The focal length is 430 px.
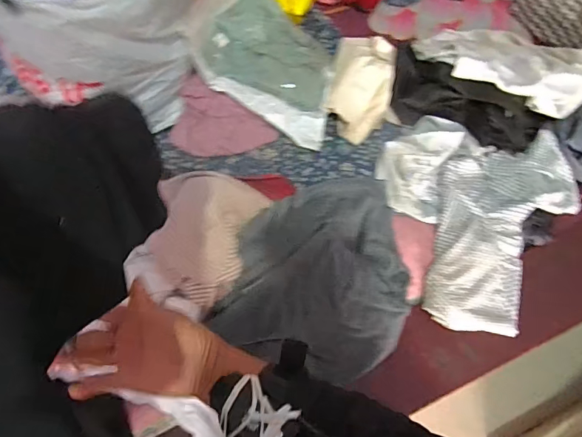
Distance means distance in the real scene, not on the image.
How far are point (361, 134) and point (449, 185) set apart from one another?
17.1cm

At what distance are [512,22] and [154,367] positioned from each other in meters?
0.999

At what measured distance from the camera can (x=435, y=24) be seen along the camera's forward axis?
0.971 metres

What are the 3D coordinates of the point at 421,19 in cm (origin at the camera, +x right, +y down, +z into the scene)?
(29.3, -44.6, 97.5)

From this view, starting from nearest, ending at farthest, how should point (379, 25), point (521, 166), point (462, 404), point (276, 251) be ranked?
point (276, 251), point (521, 166), point (379, 25), point (462, 404)

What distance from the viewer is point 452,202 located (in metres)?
0.694

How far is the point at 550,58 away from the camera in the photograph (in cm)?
78.6

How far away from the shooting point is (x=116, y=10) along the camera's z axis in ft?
1.659

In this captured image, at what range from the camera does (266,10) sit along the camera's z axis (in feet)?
2.613

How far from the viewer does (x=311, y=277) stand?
60.0 cm

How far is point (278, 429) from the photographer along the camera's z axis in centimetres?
30.4

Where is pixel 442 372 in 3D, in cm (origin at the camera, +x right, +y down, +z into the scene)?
(21.6, 21.9, 62.1)

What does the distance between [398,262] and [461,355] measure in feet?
0.518

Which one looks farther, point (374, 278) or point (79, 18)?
point (374, 278)

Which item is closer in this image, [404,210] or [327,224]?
[327,224]

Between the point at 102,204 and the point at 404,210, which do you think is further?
the point at 404,210

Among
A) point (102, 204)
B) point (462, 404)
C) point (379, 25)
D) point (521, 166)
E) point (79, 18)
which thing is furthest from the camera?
point (462, 404)

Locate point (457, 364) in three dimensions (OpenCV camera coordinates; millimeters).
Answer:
(238, 208, 623)

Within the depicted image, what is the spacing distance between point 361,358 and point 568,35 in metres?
0.756

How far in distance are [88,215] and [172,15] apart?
48.1 centimetres

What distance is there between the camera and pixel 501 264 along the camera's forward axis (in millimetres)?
668

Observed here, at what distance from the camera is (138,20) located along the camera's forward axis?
54.7 cm

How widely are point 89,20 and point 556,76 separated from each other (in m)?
0.747
